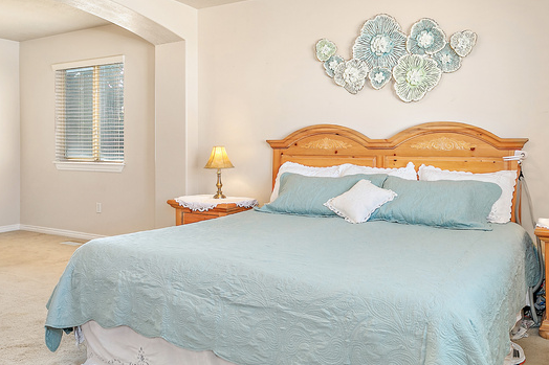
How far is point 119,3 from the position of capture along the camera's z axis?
4.09 meters

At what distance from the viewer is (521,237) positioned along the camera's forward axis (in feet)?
9.79

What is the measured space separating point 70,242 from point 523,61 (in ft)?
16.3

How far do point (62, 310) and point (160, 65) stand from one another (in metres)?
3.03

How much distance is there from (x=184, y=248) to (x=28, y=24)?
4.41 m

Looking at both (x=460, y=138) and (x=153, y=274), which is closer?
(x=153, y=274)

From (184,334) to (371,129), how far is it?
243cm

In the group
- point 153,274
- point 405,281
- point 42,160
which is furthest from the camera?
point 42,160

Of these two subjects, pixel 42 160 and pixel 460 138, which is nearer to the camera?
pixel 460 138

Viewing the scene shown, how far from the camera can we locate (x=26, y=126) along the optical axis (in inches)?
261

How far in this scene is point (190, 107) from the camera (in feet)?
16.2

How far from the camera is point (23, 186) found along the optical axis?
264 inches

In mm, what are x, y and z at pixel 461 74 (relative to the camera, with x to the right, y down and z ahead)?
(1371, -794, 3700)

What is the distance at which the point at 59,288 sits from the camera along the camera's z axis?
2.64 m

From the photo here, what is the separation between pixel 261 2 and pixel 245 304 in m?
3.26

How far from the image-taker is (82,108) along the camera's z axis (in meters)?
6.18

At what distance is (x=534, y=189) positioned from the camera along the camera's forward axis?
350cm

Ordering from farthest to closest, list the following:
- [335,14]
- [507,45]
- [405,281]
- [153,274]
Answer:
[335,14] → [507,45] → [153,274] → [405,281]

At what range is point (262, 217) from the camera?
356cm

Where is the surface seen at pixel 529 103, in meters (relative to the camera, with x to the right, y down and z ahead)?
(1.76, -0.55, 3.48)

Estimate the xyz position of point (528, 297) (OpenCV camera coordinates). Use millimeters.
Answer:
(1542, 693, 3131)

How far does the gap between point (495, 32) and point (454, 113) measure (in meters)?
0.63

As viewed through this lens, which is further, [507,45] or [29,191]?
[29,191]
